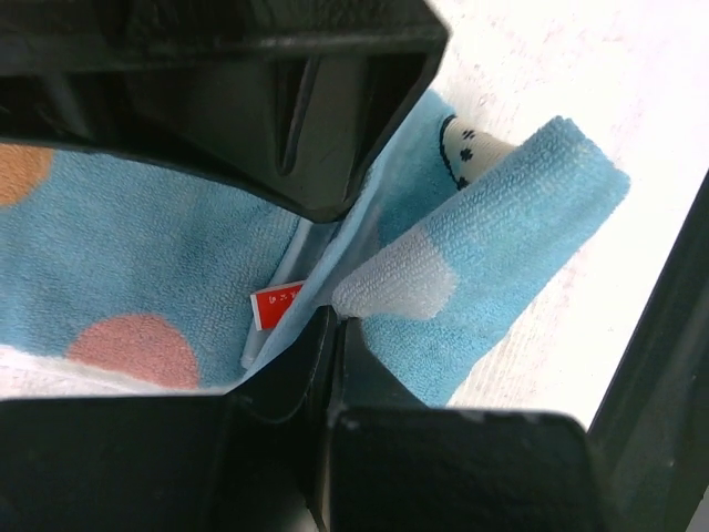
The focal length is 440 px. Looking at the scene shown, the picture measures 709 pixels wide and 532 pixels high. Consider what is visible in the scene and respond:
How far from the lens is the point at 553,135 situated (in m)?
0.106

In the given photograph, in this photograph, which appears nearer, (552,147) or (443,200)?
(552,147)

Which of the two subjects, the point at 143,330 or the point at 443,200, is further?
the point at 443,200

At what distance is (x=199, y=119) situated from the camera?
0.089 meters

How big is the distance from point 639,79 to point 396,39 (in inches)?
7.43

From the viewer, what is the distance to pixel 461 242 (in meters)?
0.116

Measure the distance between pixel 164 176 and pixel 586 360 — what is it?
228 millimetres

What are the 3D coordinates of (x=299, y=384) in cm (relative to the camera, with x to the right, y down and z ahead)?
(-1.0, 2.2, 8.4)

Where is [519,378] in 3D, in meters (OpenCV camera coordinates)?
(0.087, 0.056, 0.226)

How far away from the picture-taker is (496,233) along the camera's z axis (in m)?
0.113

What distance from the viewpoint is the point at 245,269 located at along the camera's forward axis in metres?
0.167

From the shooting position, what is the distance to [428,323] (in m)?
0.136

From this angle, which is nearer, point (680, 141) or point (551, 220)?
point (551, 220)

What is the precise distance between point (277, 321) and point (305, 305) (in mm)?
13

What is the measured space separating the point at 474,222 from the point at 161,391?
131mm

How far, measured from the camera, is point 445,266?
11.9cm

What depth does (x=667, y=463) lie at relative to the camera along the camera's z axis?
0.284 meters
